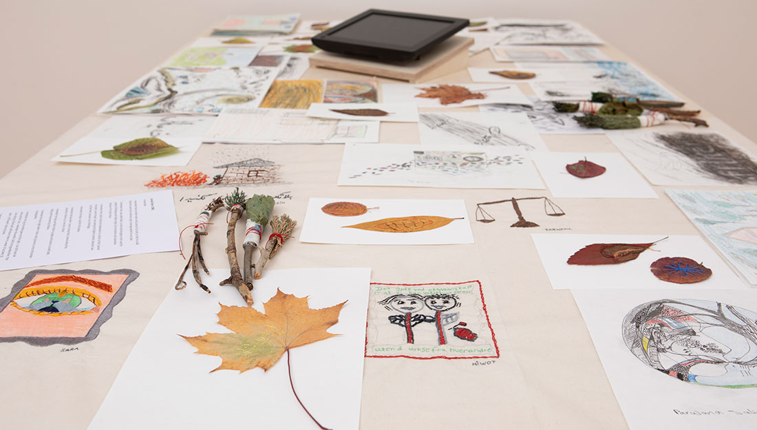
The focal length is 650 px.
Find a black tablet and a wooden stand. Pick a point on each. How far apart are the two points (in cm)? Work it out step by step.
Black tablet: at (388, 35), depth ≈ 129.9 cm
Wooden stand: at (403, 70), depth ≈ 123.1 cm
Gap in the image plane ≈ 9.0 cm
Depth gap = 129.9 - 123.1 = 6.8 cm
Straight-line distance = sqrt(gap in the image plane^2 + depth gap^2) = sqrt(9.0^2 + 6.8^2) = 11.3 cm
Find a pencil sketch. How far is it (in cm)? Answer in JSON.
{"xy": [194, 91], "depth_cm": 117.6}
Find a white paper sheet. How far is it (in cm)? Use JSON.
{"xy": [632, 268], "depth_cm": 72.2}
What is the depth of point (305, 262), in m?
0.73
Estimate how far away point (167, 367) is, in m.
0.62
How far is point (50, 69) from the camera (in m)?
1.80
